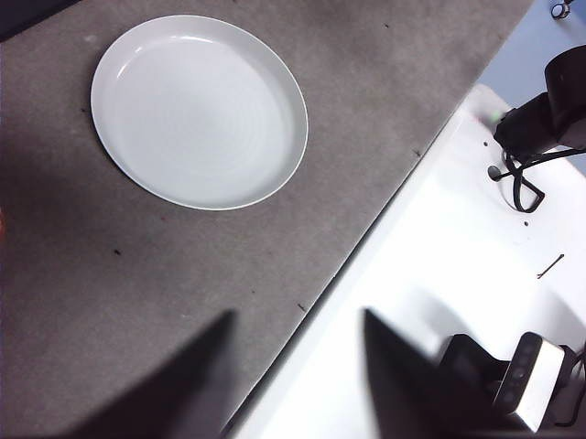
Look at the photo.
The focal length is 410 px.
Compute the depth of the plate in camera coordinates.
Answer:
Approx. 378 mm.
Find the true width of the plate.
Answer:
Approx. 187 mm.
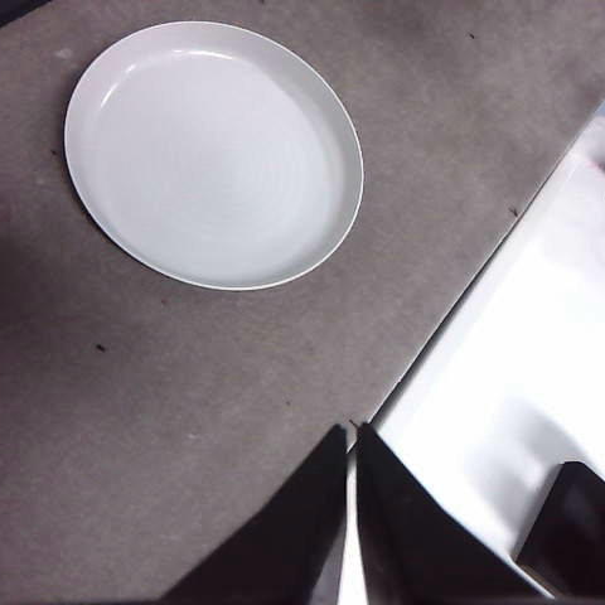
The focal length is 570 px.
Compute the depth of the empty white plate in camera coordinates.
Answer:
Approx. 380 mm.
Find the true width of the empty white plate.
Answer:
Approx. 187 mm.
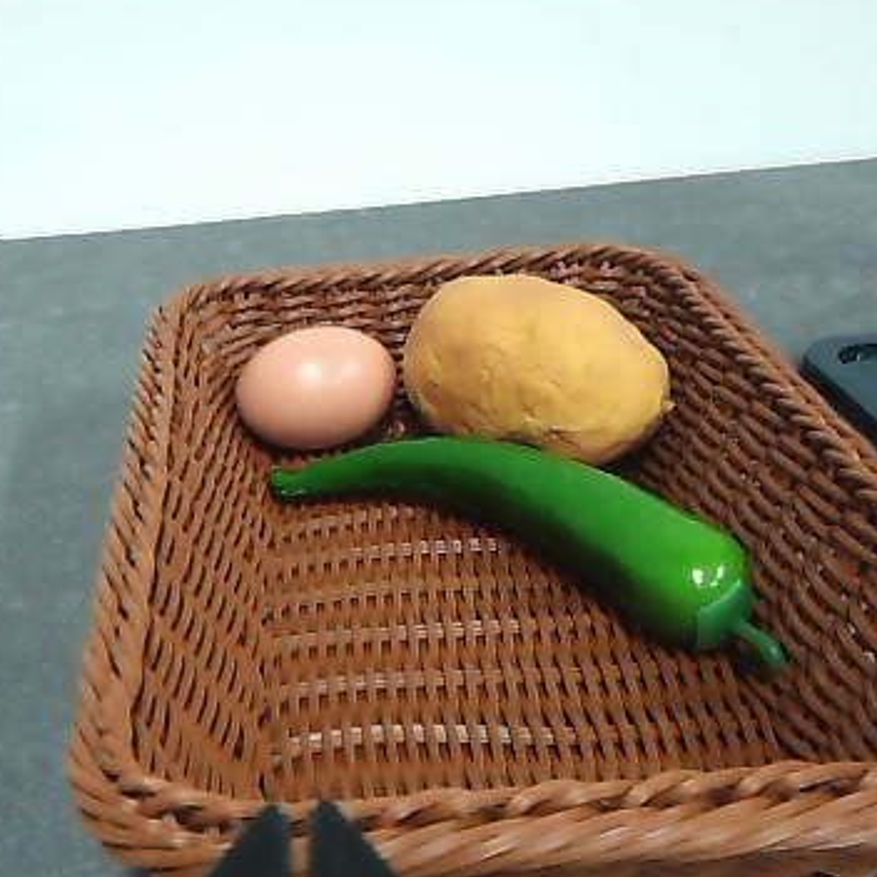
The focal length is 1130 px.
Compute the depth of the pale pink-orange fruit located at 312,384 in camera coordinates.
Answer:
Approx. 395 mm.
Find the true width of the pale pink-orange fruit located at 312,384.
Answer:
Approx. 57 mm.
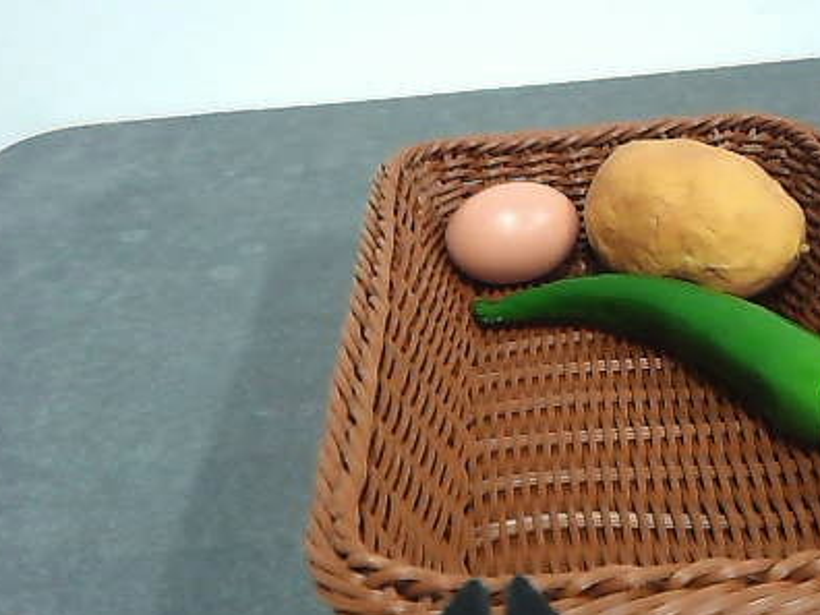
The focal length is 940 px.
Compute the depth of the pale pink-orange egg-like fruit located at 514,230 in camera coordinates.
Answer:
Approx. 396 mm.
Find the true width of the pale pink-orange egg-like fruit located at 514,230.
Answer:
Approx. 57 mm.
